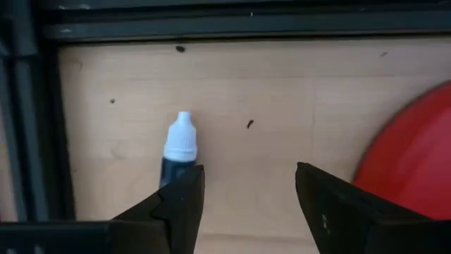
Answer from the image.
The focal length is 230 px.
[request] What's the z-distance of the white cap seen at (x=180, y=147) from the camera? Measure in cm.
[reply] 12 centimetres
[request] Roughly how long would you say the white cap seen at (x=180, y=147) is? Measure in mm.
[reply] 27 millimetres
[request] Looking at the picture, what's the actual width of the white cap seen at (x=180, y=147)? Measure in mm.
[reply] 15 millimetres
